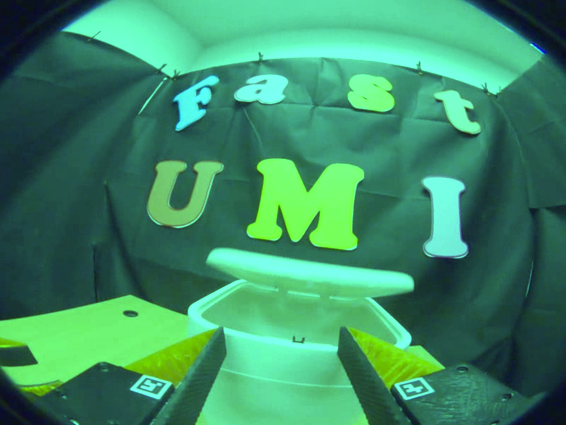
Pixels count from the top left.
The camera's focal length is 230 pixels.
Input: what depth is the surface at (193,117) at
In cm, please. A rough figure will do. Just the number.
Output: 89
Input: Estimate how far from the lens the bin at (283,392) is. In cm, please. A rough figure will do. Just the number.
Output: 12
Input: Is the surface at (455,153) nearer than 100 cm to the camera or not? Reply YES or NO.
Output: YES
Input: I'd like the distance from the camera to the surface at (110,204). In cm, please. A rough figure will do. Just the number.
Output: 80
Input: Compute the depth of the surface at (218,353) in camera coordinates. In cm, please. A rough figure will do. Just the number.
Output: 11
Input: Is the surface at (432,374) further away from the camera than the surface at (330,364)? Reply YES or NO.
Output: NO
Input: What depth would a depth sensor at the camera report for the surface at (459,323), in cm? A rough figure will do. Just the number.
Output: 50
